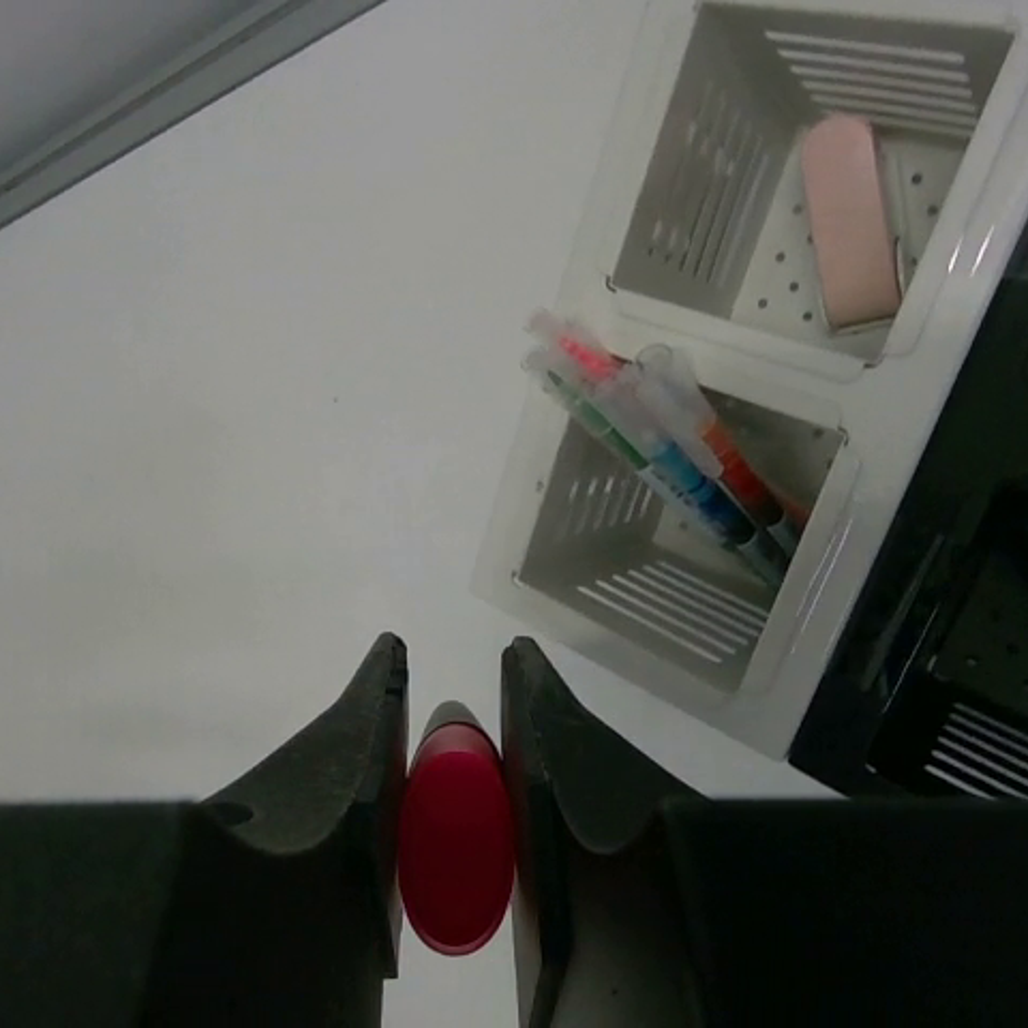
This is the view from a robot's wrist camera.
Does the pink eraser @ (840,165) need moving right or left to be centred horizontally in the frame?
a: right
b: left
b: left
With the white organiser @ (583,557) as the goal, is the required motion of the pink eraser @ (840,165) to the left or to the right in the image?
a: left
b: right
a: left
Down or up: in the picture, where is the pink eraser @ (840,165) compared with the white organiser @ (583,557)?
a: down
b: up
b: up
